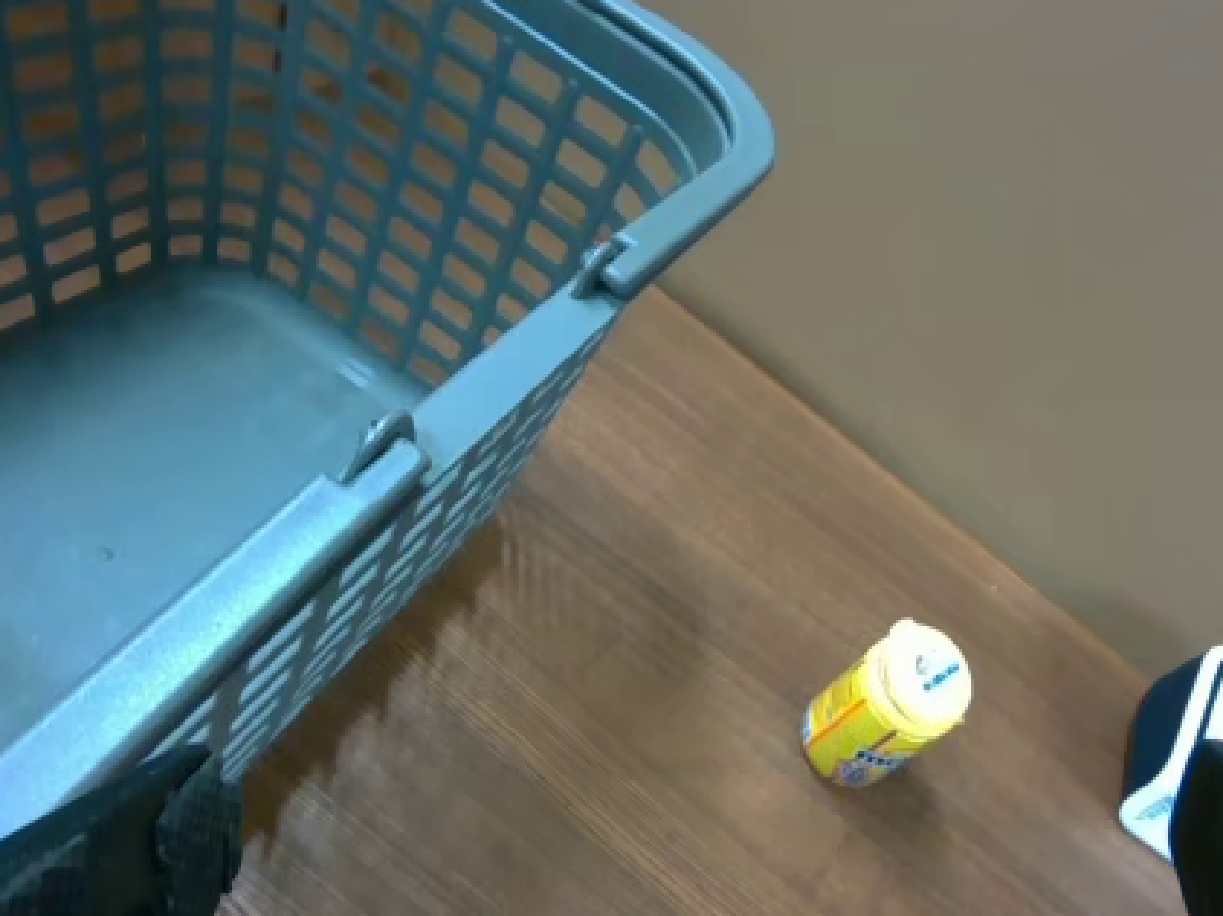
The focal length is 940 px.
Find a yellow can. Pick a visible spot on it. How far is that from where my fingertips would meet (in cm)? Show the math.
Where the fingertips would meet: pixel (697, 794), depth ≈ 9.5 cm
Yellow can: pixel (894, 702), depth ≈ 47.2 cm
Forward = object depth - fingertip depth = 47.2 - 9.5 = 37.7 cm
Right of the fingertips ≈ 9.5 cm
Down from the fingertips ≈ 8.7 cm
Total distance = √(forward² + right² + down²) = √(37.7² + 9.5² + 8.7²) = 39.8 cm
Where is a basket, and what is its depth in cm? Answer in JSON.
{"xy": [244, 198], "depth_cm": 50.7}
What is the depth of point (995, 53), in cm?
57.0
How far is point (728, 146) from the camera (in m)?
0.358
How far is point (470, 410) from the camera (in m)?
0.228
